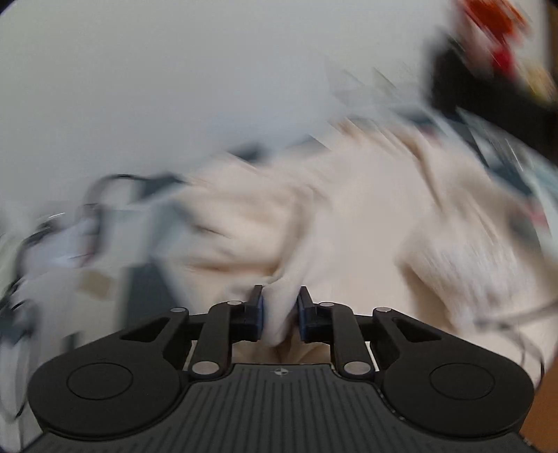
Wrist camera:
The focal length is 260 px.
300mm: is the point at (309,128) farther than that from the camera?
Yes.
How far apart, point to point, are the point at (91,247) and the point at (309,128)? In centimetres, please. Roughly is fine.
50cm.
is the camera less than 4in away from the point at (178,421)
Yes.
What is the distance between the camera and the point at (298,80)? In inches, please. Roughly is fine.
19in.
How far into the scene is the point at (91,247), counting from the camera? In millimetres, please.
368mm.
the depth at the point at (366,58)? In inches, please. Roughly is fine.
19in.
